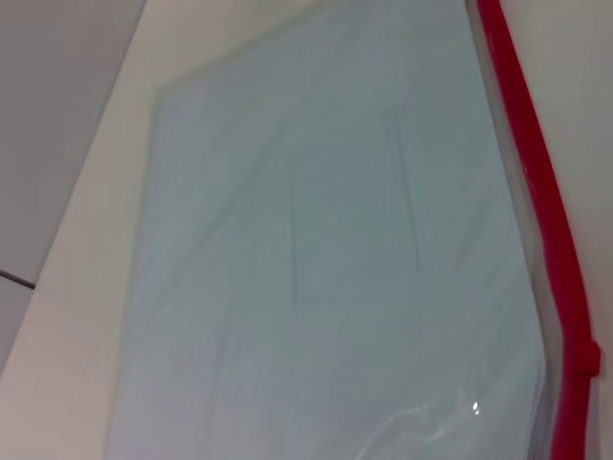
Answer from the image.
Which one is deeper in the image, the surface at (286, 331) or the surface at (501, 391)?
The surface at (286, 331)
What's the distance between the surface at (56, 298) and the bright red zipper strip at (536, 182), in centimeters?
Approx. 30.2 cm
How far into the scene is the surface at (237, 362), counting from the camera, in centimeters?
Approx. 26.8 cm
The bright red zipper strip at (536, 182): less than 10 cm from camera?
No
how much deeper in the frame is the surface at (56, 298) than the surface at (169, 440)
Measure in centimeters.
Approx. 11.4 cm
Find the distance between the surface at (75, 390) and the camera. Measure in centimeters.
Approx. 32.7 cm
